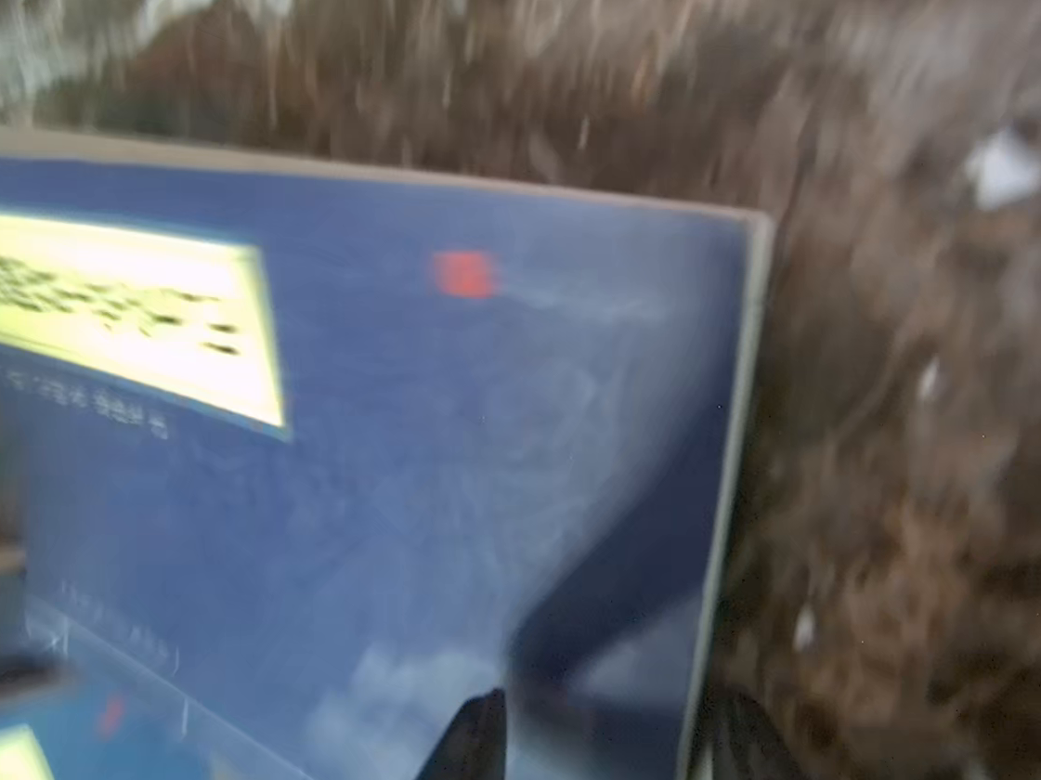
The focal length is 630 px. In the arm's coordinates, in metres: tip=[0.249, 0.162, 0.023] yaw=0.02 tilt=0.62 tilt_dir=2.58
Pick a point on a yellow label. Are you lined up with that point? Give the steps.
Yellow label: pixel (150, 308)
Spot straight below the gripper: (607, 713)
Offset right in the image ≈ -0.083 m
Offset up in the image ≈ 0.058 m
Image right, in the arm's axes = (cos(yaw), sin(yaw)) = (cos(0.02), sin(0.02)) = (1.000, 0.020)
Image up, in the arm's axes = (-sin(yaw), cos(yaw)) = (-0.020, 1.000)
Move = offset right · image right + offset up · image up = -0.083 · (1.000, 0.020) + 0.058 · (-0.020, 1.000) = (-0.084, 0.056) m
Goal = tip + move = (0.249, 0.162) + (-0.084, 0.056) = (0.165, 0.218) m
Distance to move = √((-0.084)² + 0.056²) = 0.101 m
Lined up (within 0.02 m)? 0.101 ≥ 0.02, so no
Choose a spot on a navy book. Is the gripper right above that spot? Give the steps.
Navy book: pixel (367, 405)
Spot straight below the gripper: (607, 713)
Offset right in the image ≈ -0.038 m
Offset up in the image ≈ 0.044 m
Image right, in the arm's axes = (cos(yaw), sin(yaw)) = (cos(0.02), sin(0.02)) = (1.000, 0.020)
Image up, in the arm's axes = (-sin(yaw), cos(yaw)) = (-0.020, 1.000)
Move = offset right · image right + offset up · image up = -0.038 · (1.000, 0.020) + 0.044 · (-0.020, 1.000) = (-0.039, 0.043) m
Goal = tip + move = (0.249, 0.162) + (-0.039, 0.043) = (0.210, 0.205) m
Distance to move = √((-0.039)² + 0.043²) = 0.058 m
Lined up (within 0.02 m)? 0.058 ≥ 0.02, so no
